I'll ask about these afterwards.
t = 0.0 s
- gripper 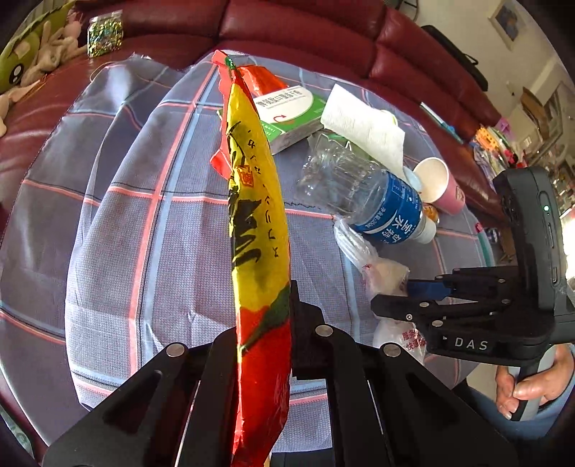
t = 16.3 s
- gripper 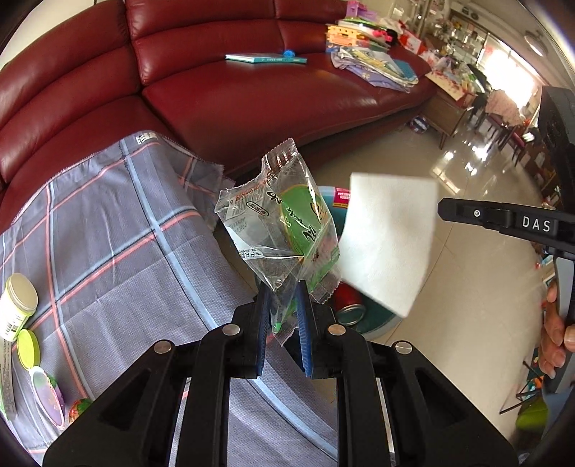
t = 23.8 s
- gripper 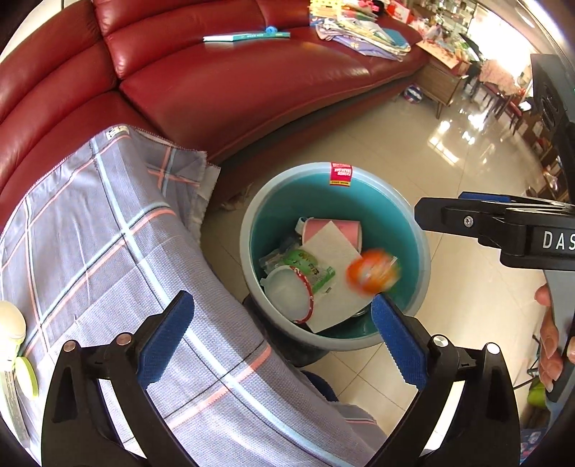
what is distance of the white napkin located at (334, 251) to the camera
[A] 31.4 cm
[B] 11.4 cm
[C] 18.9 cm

[A]

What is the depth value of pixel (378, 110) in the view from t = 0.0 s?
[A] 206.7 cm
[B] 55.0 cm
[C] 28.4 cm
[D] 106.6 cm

[C]

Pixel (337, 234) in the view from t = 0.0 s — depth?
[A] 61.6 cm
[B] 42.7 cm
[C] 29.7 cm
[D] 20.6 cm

[D]

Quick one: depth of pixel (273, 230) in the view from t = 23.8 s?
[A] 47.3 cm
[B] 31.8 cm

[B]

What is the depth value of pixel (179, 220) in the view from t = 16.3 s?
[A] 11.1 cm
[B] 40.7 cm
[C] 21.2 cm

[C]

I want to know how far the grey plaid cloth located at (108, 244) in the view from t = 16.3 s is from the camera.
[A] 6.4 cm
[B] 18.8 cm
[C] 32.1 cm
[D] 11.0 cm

[B]

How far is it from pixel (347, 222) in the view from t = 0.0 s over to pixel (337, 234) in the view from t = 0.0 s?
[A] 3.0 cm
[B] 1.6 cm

[B]

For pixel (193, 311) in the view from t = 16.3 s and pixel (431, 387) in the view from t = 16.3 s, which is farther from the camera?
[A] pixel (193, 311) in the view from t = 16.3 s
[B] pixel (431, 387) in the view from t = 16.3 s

[A]

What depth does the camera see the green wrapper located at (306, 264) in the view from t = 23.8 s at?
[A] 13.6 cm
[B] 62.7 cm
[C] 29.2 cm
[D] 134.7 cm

[C]

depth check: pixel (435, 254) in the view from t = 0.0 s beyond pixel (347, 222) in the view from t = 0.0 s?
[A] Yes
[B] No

[A]

